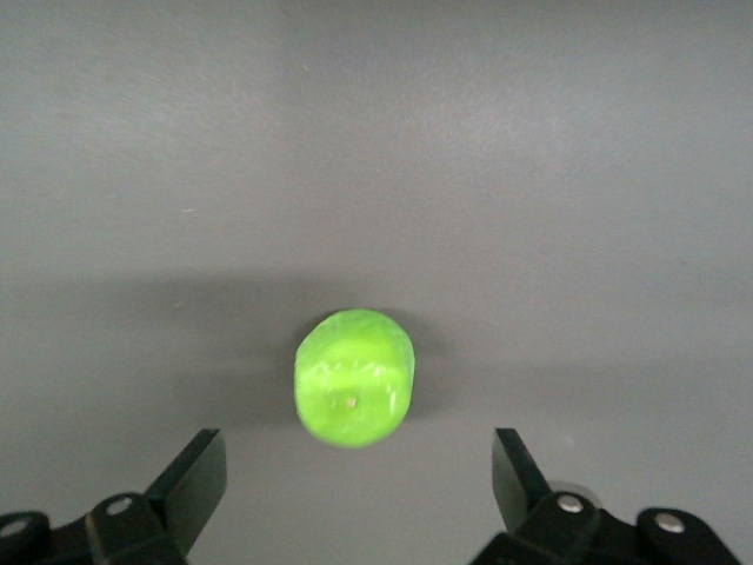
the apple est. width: 2.5 inches
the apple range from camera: 9.2 inches
